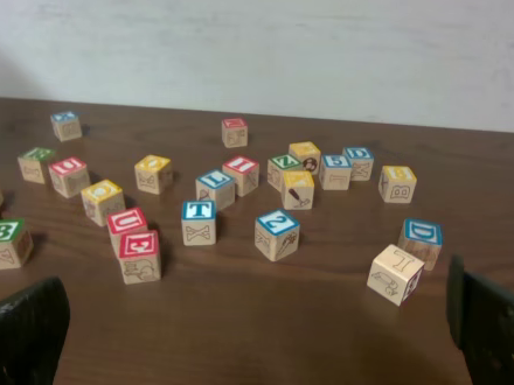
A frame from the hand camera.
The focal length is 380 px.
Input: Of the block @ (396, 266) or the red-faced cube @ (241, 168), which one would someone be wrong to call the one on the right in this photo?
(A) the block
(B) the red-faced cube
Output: B
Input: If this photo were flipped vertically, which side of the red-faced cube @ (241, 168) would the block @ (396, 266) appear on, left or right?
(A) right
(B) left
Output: A
